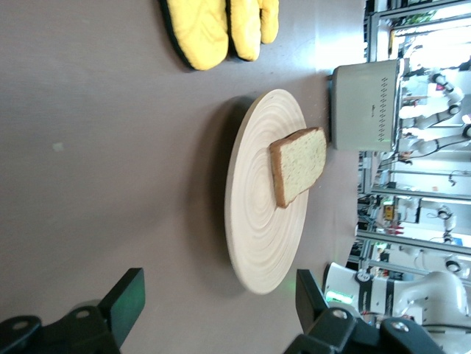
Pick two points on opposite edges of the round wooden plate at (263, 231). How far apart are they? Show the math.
Real span ~ 27.7 cm
Edges: (261, 294), (271, 91)
Span in pixels = sqrt((271 - 261)**2 + (294 - 91)**2) = 203 px
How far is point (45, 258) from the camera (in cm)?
19.2
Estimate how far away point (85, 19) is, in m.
0.204
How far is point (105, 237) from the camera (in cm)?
23.1
